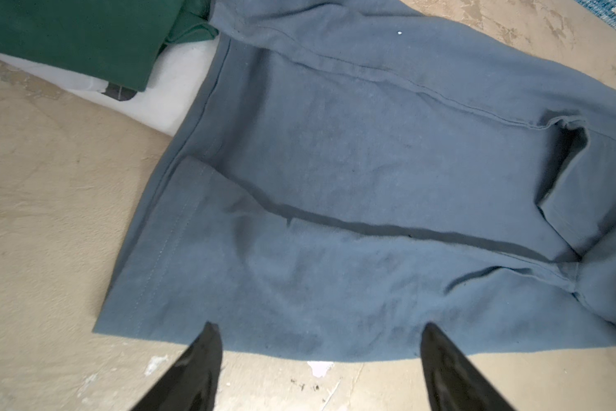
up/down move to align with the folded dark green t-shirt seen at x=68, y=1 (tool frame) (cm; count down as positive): -9.9
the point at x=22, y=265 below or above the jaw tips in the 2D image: above
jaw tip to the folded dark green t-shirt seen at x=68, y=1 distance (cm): 19.1
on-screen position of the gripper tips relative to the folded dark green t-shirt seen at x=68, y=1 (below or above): below
